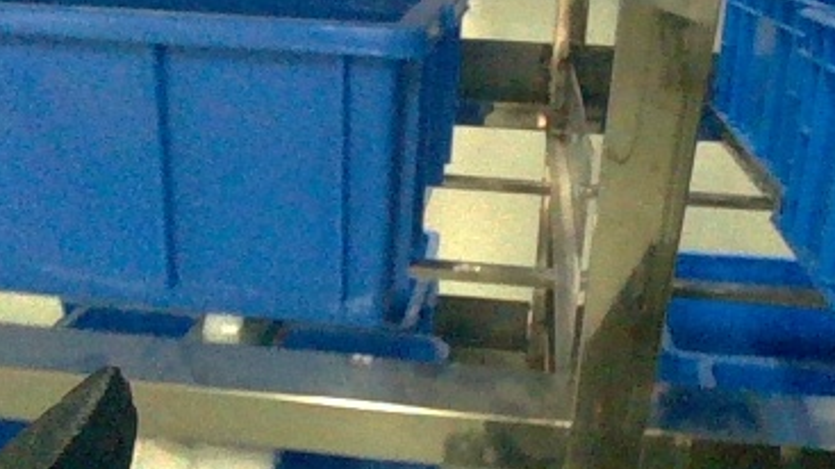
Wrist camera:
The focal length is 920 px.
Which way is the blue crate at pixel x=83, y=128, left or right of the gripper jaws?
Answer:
Left
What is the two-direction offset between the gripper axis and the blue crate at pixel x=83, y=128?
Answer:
0.196 m left / 0.149 m down
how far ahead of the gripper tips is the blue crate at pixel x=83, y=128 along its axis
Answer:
0.368 m
